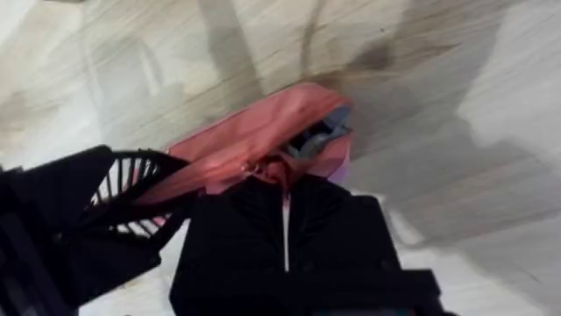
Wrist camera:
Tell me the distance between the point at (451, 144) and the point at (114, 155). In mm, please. ~228 millimeters
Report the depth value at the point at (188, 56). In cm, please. ~28.1 centimeters
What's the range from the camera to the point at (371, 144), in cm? ~25.0 centimeters
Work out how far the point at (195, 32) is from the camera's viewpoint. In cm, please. ~27.2 centimeters
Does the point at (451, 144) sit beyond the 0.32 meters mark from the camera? no
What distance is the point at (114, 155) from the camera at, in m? ~0.198 meters
